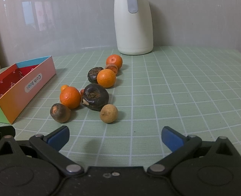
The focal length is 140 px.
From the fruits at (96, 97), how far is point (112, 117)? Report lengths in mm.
49 mm
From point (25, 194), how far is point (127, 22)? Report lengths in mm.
437 mm
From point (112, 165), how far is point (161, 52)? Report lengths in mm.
414 mm
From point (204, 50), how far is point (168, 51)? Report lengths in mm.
154 mm
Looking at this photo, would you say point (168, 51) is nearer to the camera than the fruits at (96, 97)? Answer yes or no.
no
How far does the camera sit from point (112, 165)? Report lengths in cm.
14.1 cm
